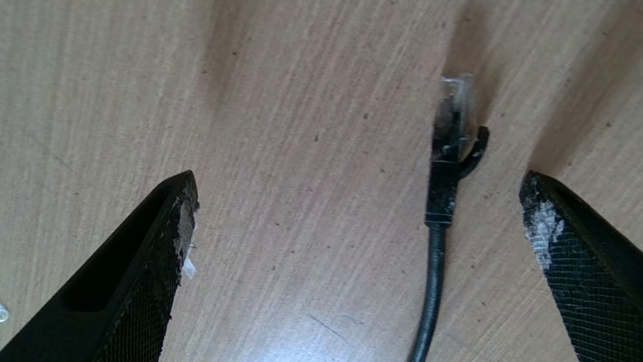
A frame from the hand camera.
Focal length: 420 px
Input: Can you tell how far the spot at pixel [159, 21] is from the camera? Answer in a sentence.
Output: From the lens, the spot at pixel [159, 21] is about 0.117 metres away.
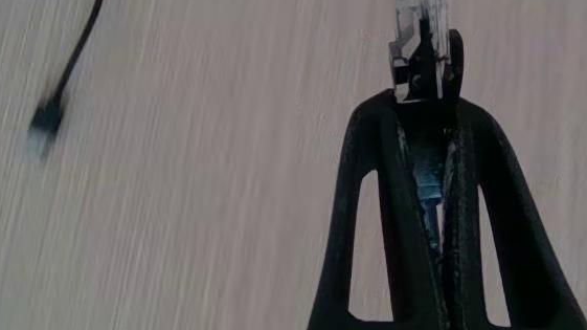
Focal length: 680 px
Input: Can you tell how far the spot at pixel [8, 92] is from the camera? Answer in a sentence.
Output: From the lens, the spot at pixel [8, 92] is about 0.371 metres away.
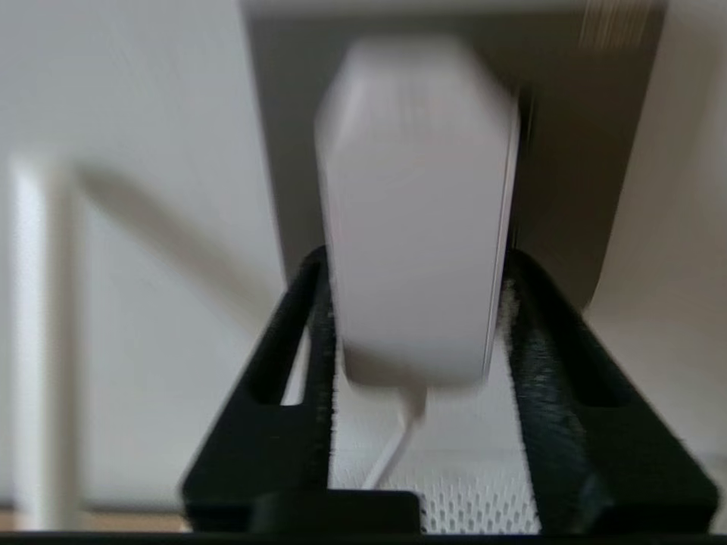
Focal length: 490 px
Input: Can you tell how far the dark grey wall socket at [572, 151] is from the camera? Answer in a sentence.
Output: From the lens, the dark grey wall socket at [572, 151] is about 0.111 metres away.
